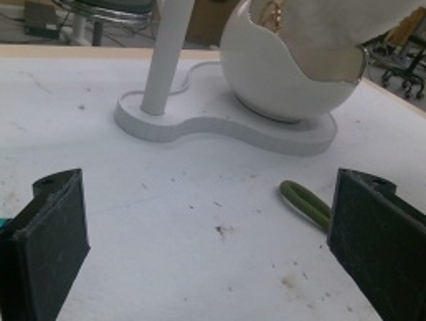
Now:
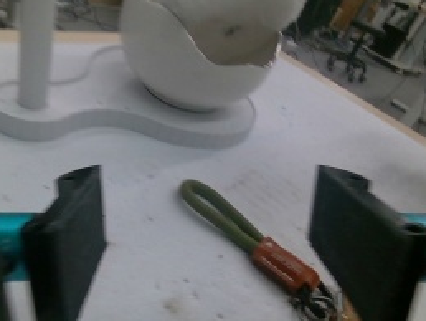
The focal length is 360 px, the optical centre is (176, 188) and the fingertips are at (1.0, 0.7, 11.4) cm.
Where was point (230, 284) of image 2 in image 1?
[332, 270]
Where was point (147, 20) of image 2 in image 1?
[250, 41]
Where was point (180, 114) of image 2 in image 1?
[271, 124]
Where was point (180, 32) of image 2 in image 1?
[282, 51]
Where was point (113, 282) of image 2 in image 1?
[238, 258]
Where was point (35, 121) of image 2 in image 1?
[159, 125]
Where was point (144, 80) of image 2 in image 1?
[239, 93]
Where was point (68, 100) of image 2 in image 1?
[177, 108]
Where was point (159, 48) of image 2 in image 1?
[260, 65]
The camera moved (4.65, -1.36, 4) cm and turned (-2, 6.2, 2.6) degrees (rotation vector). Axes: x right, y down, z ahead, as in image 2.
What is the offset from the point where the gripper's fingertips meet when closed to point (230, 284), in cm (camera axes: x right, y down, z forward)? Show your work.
Same point in image 1: (332, 270)
Lens distortion: small
Without the rotation = (332, 270) rotated by (2, -6.2, -2.6) degrees = (290, 248)
Disparity in x = 290 - 230 = 60 px
Pixels from centre = 290 - 176 = 114 px
Depth = (focal length × move right - pixels from centre × move ahead) / disparity = (360 × 4.65 - 114 × 4) / 60 = (1674 - 456) / 60 = 1218 / 60 = 20.3 cm
Right of the camera = (x - centre x) × depth / focal length = (230 - 176) × 20.3 / 360 = 3.0 cm
Down from the camera = (y - centre y) × depth / focal length = (284 - 188) × 20.3 / 360 = 5.4 cm
From the fingertips = (right, down, depth) - fingertips = (3.0, 5.4, 20.3) - (1.0, 0.7, 11.4) = (2.0, 4.7, 8.9) cm
Between the fingers? no
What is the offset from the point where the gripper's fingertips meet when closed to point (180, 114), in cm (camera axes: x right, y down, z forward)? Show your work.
Same point in image 1: (271, 124)
Lens distortion: small
Without the rotation = (271, 124) rotated by (2, -6.2, -2.6) degrees = (228, 109)
Disparity in x = 228 - 180 = 48 px
Pixels from centre = 228 - 176 = 52 px
Depth = (focal length × move right - pixels from centre × move ahead) / disparity = (360 × 4.65 - 52 × 4) / 48 = (1674 - 208) / 48 = 1466 / 48 = 30.5 cm
Right of the camera = (x - centre x) × depth / focal length = (180 - 176) × 30.5 / 360 = 0.3 cm
Down from the camera = (y - centre y) × depth / focal length = (114 - 188) × 30.5 / 360 = -6.3 cm
From the fingertips = (right, down, depth) - fingertips = (0.3, -6.3, 30.5) - (1.0, 0.7, 11.4) = (-0.7, -7.0, 19.1) cm
Between the fingers? no
